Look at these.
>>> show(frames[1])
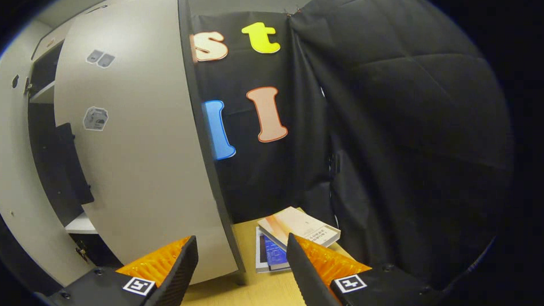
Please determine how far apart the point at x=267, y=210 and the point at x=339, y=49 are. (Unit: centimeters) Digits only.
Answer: 98.2
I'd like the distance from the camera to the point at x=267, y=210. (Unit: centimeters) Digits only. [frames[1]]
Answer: 90.7
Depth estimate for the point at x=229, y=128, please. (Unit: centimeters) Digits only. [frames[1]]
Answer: 77.8
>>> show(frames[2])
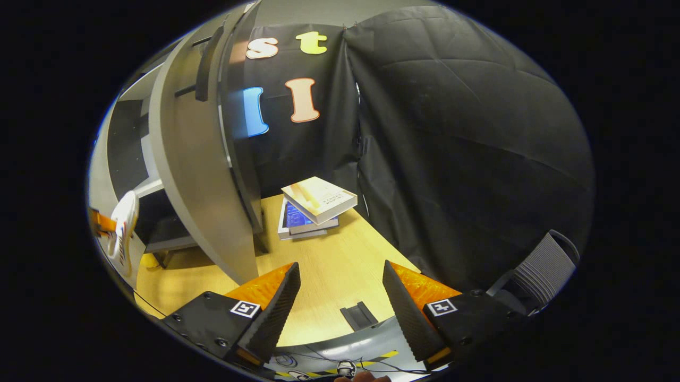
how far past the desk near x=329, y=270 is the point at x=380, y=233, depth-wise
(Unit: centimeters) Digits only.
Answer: 60.9
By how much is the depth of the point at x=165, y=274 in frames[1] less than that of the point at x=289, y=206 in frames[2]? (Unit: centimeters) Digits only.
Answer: 51.8
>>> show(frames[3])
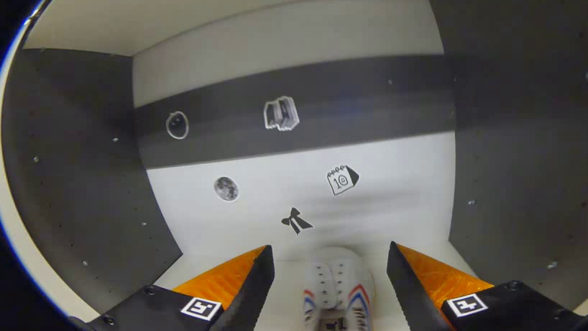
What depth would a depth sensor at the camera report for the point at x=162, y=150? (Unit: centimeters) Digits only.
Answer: 31.0
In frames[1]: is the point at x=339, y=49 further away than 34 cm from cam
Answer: Yep
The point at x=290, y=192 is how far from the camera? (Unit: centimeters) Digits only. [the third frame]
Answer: 30.0
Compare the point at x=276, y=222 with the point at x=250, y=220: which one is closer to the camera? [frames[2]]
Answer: point at x=250, y=220
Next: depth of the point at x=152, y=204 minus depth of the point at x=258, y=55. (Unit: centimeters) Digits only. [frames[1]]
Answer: -60.6
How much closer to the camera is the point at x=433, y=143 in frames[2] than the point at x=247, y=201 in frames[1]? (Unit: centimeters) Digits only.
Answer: 26.9
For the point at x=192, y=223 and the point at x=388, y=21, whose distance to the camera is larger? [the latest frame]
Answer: point at x=192, y=223
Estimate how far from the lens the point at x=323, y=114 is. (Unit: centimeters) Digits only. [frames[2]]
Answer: 86.9
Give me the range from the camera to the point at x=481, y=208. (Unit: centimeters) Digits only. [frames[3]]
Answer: 20.1
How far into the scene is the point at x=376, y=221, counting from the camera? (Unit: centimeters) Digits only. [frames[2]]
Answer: 101.1
